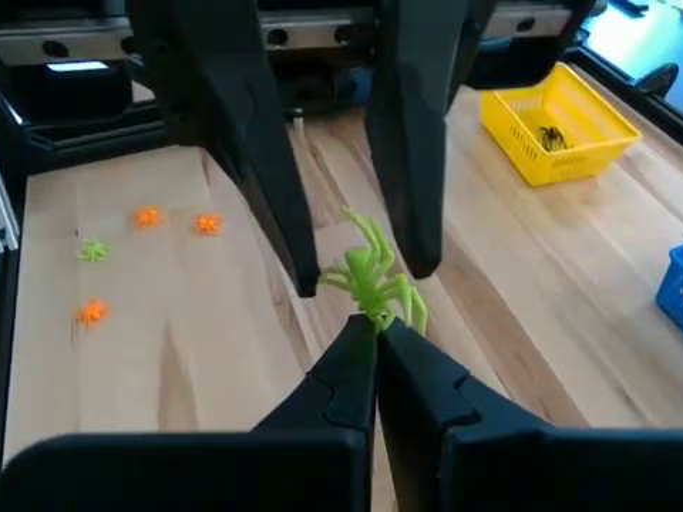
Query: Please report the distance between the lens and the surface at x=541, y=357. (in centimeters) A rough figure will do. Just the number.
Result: 37
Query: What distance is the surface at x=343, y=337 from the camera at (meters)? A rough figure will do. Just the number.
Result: 0.09
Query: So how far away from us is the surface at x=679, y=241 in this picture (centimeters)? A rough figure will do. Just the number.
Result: 45
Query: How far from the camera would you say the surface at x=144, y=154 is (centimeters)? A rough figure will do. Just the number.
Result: 53
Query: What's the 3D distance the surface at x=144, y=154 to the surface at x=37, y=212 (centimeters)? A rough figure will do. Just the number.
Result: 13
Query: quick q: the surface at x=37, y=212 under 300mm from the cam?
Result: No
